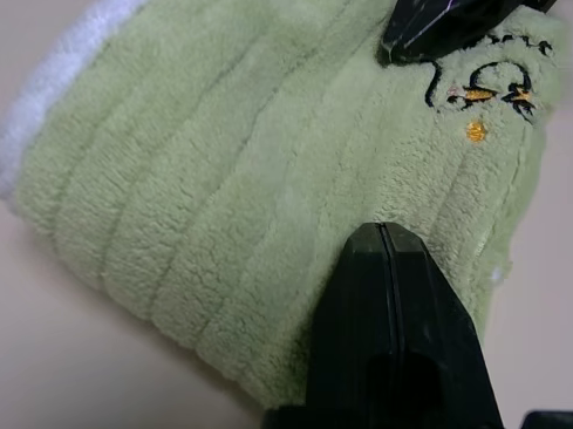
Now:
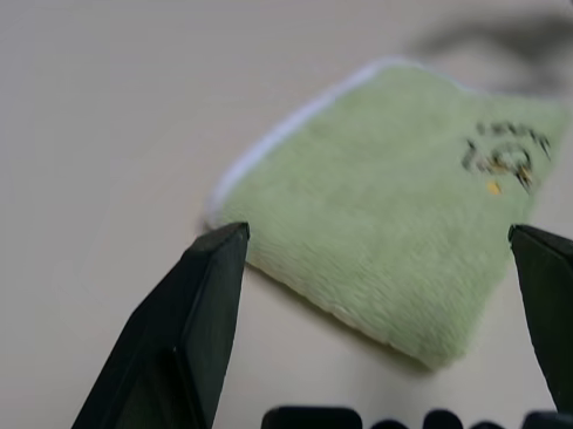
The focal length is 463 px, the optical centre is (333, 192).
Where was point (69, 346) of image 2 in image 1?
out of view
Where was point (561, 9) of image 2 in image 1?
out of view
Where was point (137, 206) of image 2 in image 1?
out of view
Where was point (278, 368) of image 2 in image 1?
out of view
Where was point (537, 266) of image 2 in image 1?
on the gripper
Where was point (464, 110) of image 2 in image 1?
hidden
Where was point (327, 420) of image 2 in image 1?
on the gripper
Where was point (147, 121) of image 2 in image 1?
out of view
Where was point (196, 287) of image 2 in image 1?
on the gripper
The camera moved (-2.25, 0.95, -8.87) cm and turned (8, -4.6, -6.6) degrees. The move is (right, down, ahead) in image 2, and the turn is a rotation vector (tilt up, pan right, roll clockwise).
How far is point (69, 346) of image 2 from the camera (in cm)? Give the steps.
Match in image 1: out of view, so can't triangulate
Depth by eye ≈ 17.1 cm
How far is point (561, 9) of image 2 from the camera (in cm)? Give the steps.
Match in image 1: out of view, so can't triangulate
Depth by eye ≈ 46.0 cm
